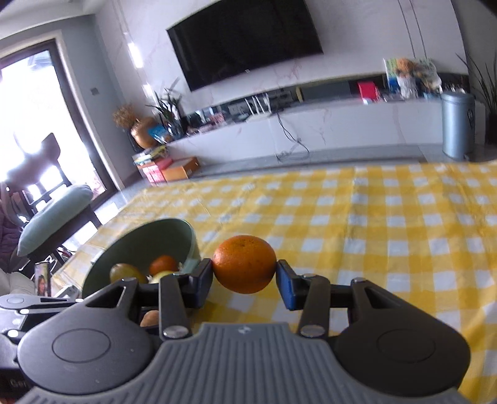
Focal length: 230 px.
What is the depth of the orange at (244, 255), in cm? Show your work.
Real size ~ 3.6 cm
Edge pixels: (244, 235), (244, 293)
Apparent size = 293 - 235 = 58 px
Distance from the camera = focal length * real size / apparent size = 230 * 3.6 / 58 = 14.3 cm
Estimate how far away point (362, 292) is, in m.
0.076
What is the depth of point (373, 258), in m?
0.260
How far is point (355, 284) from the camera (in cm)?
8.3
